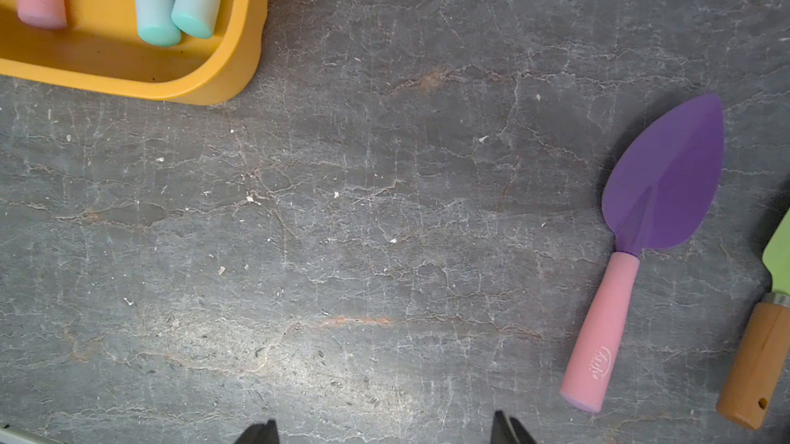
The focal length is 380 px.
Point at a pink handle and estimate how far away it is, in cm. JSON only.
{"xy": [588, 373], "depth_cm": 24.3}
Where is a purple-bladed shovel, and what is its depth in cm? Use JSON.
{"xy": [658, 194], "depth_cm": 26.4}
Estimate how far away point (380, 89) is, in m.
0.27
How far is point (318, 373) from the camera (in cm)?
28.4
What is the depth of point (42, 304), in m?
0.29
